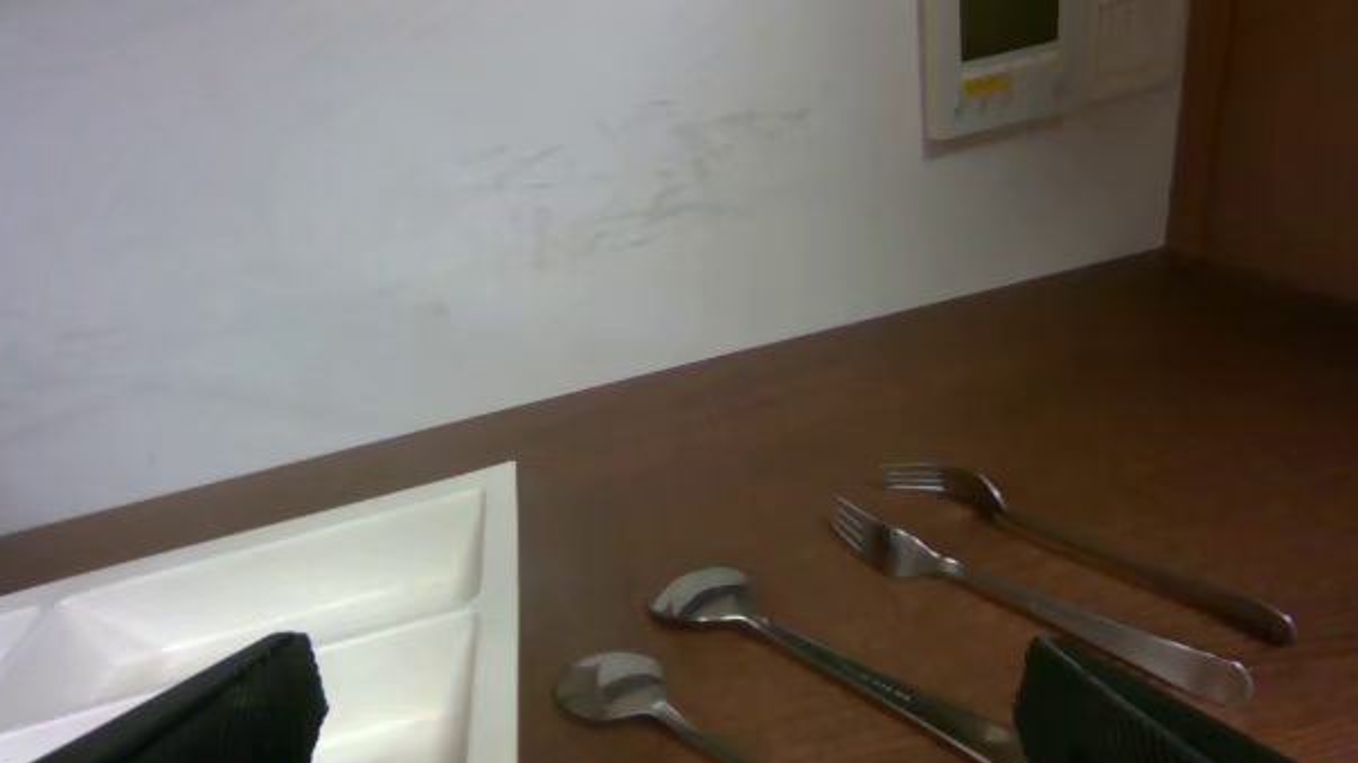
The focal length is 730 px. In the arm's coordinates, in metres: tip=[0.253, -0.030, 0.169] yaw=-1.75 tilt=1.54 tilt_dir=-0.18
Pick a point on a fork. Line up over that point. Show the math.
Fork: pixel (1210, 676)
Where the gripper would land: below the image
Gap right in the image ≈ 0.178 m
Gap up in the image ≈ 0.132 m
Image right, in the arm's axes = (cos(yaw), sin(yaw)) = (cos(-1.75), sin(-1.75)) = (-0.178, -0.984)
Image up, in the arm's axes = (-sin(yaw), cos(yaw)) = (0.984, -0.178)
Move = gap right × image right + gap up × image up = 0.178 × (-0.178, -0.984) + 0.132 × (0.984, -0.178) = (0.098, -0.199) m
New position = tip + move = (0.253, -0.030) + (0.098, -0.199) = (0.351, -0.229) m
Distance to move = √(0.098² + (-0.199)²) = 0.222 m
Lined up already (within 0.02 m)? 0.222 ≥ 0.02, so no
